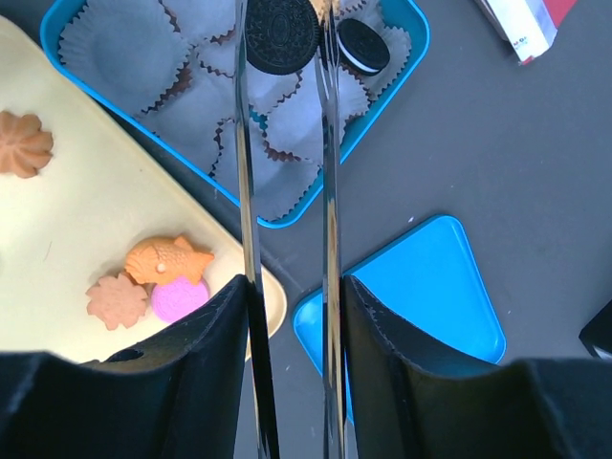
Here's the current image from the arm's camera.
Let me know the depth of the point at column 213, row 392. Answer in cm. Format: JSON
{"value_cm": 8.2}

What's the camera depth reading for the point at column 401, row 151? Answer in cm. Format: JSON
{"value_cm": 33.4}

How much distance separates the camera from the point at column 590, row 70? Answer in cm. Format: JSON
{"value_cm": 37.3}

Depth to the point at column 572, row 260, please. Answer in cm. Format: JSON
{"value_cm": 41.8}

If I'm looking through this camera, how far away is the point at column 123, row 328? Answer in cm. Format: JSON
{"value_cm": 29.6}

what depth is the point at column 449, row 82 at
Answer in cm. Format: JSON
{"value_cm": 33.4}

Along the viewing direction, how far away is the point at column 376, row 334? Answer in cm. Format: JSON
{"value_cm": 8.9}

